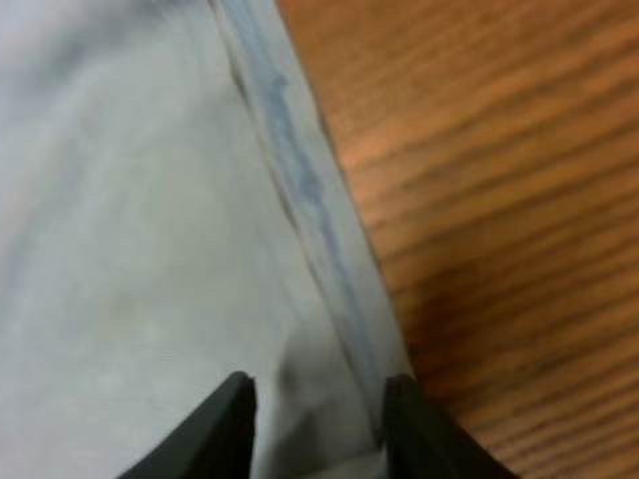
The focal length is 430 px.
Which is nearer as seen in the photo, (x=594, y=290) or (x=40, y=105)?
(x=594, y=290)

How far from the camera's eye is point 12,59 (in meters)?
0.140

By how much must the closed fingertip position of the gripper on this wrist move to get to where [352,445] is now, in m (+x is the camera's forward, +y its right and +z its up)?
(0.024, 0.009, -0.022)

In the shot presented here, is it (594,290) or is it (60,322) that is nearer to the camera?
(594,290)

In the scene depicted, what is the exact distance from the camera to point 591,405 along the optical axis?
10.9 centimetres

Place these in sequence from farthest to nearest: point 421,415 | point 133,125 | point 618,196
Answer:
point 133,125 → point 618,196 → point 421,415

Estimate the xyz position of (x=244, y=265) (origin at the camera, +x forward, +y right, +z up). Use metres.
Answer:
(0.125, -0.022, -0.007)

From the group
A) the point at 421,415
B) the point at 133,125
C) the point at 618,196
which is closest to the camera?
the point at 421,415

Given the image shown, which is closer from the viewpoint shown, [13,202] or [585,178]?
[585,178]

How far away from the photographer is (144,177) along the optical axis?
0.131 metres

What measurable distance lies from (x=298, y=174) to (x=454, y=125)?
1.76 inches

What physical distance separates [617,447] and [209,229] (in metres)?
0.122

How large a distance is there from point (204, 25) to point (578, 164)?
11.3 cm

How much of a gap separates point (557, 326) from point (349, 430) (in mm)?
61

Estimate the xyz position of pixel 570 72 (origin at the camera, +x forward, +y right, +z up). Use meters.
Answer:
(0.112, 0.066, 0.044)

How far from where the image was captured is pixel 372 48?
121mm

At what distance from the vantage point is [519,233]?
0.113m

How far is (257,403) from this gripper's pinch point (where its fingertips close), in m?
0.032

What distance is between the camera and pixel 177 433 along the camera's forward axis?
0.065 metres

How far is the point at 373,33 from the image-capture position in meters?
0.121

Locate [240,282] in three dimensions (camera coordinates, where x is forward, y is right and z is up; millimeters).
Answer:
(125, -23, -12)

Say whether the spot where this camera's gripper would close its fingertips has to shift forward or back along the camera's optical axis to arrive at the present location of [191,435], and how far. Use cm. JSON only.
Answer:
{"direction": "back", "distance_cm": 3.0}

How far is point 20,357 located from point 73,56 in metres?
0.098

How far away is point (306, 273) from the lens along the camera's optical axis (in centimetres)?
12.2

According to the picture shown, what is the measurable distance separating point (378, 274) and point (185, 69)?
8.4 centimetres

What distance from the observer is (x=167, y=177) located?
0.426 ft

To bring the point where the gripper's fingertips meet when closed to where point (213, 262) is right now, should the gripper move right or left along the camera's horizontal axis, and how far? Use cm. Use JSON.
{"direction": "left", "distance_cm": 3.1}
